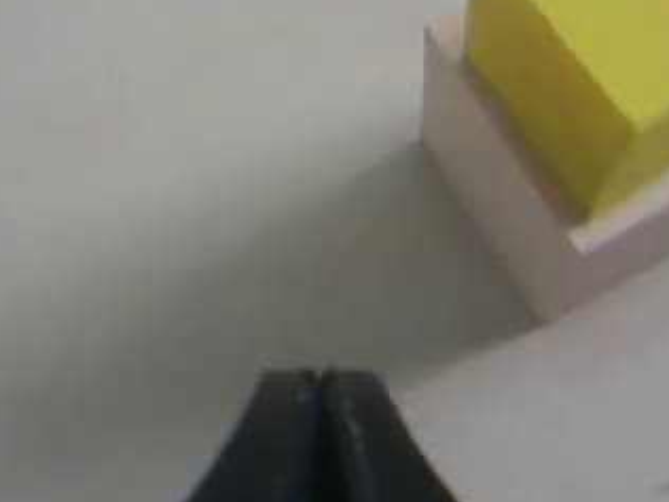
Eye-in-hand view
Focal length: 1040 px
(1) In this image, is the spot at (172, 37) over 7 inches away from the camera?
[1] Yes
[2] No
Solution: [1]
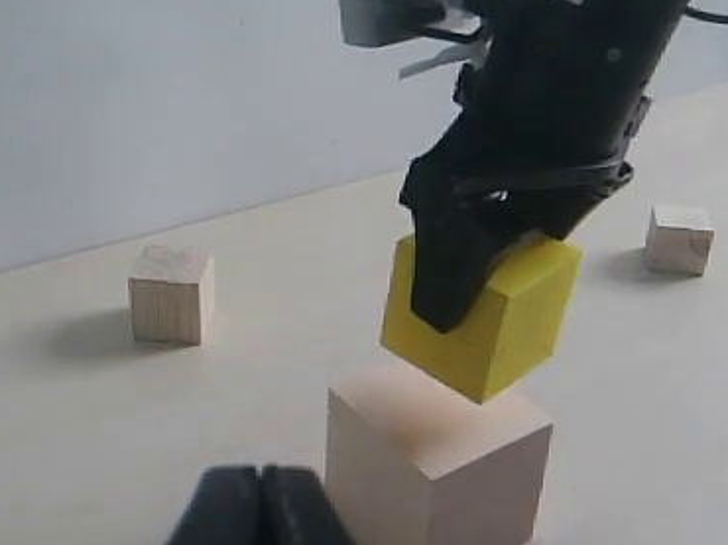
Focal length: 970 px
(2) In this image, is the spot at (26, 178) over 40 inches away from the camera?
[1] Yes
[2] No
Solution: [2]
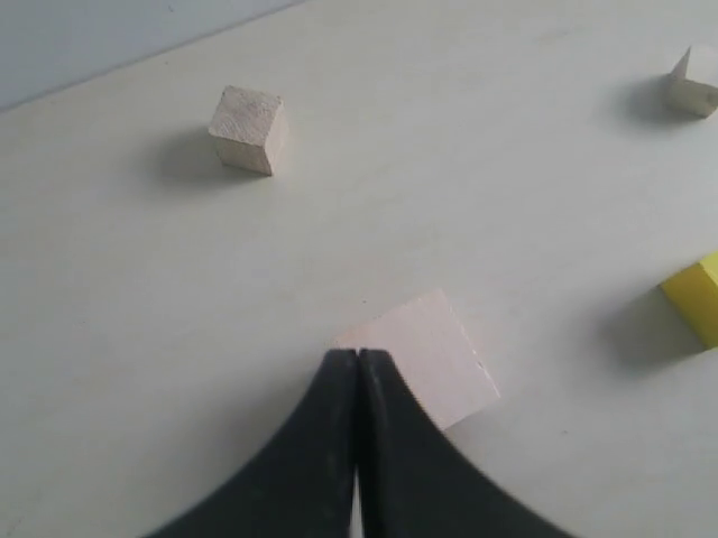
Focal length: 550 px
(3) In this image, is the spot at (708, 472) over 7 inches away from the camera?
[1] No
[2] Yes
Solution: [2]
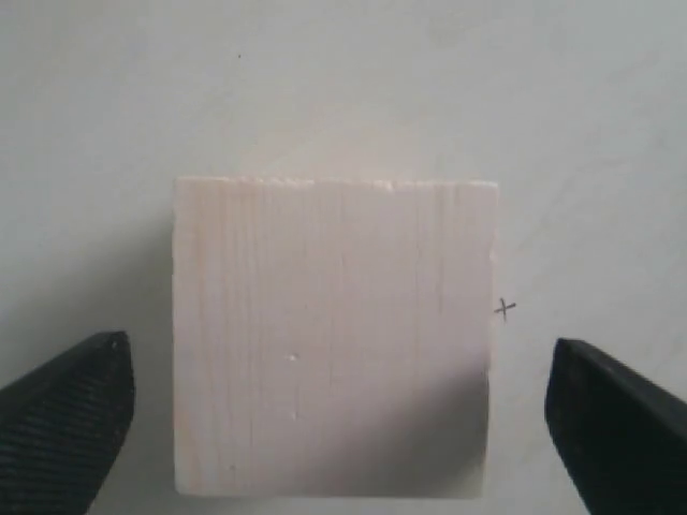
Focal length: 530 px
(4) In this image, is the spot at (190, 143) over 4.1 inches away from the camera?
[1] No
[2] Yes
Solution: [2]
